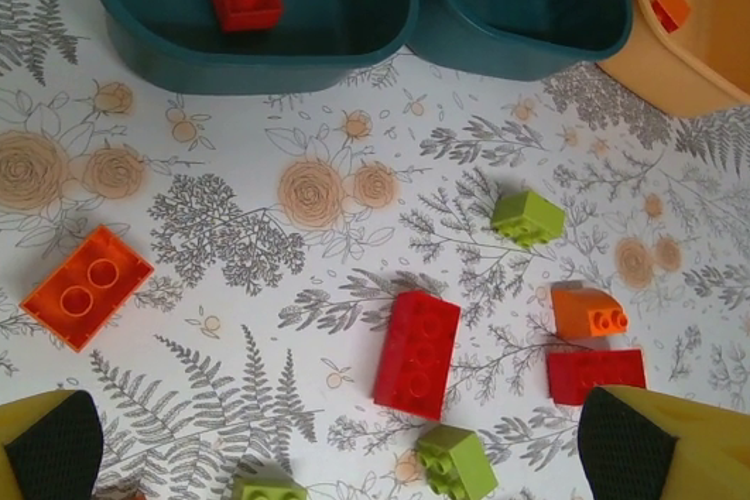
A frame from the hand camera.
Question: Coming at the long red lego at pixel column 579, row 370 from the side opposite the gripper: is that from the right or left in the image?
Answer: right

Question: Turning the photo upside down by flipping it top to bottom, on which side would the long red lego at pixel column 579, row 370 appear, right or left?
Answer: right

